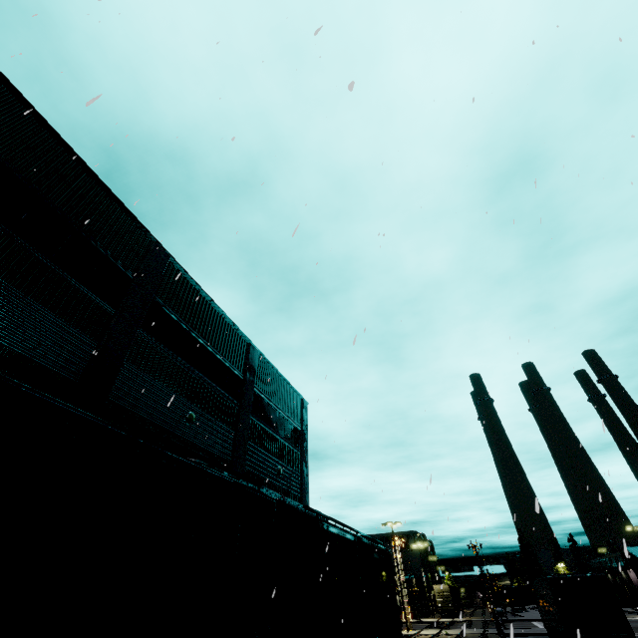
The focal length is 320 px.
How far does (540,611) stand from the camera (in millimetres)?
24531

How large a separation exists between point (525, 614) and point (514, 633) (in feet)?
111

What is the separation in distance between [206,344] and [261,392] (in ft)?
17.8

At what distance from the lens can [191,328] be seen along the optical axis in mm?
14930

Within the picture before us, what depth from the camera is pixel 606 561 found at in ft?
209

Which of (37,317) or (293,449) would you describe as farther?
(293,449)

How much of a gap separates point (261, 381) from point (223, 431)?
510cm

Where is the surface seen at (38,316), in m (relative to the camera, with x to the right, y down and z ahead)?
(-7.78, -0.07, 8.84)

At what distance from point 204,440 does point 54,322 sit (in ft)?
24.2

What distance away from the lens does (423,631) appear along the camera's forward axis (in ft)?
113

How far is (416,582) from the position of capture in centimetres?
7719

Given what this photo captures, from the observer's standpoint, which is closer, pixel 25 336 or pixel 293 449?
pixel 25 336

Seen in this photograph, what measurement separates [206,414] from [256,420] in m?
4.37

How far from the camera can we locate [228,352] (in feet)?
56.8

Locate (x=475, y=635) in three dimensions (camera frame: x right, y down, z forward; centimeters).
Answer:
(1457, 2956, 2980)

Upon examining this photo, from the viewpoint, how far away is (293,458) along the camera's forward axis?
21266mm

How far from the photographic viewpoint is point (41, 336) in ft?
28.8

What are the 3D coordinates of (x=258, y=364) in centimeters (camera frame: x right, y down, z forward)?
(-381, 287, 2017)

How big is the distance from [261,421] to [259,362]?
366 cm

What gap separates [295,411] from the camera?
77.5ft
